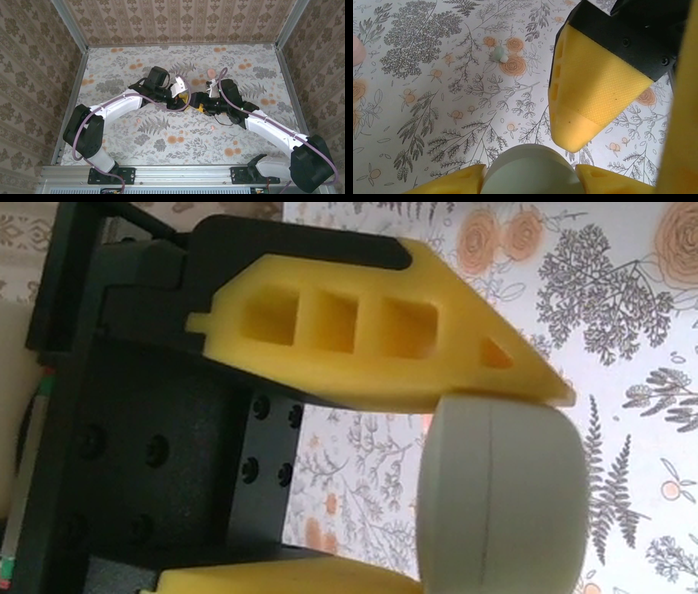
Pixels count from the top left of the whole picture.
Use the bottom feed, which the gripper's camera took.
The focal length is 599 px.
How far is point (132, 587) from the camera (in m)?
0.099
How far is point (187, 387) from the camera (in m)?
0.127
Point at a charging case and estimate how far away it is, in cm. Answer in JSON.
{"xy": [507, 507], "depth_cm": 8.8}
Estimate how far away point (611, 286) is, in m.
0.273
